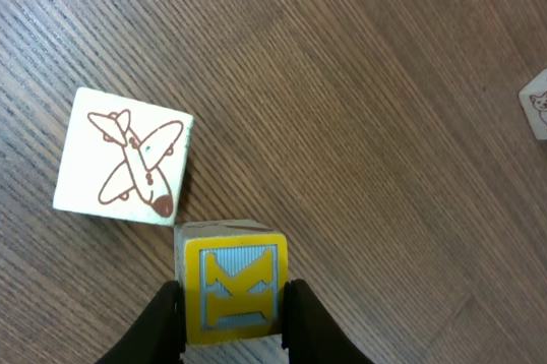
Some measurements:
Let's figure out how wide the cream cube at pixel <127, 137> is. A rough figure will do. 3 cm
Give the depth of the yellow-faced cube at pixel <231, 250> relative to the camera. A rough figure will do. 9 cm
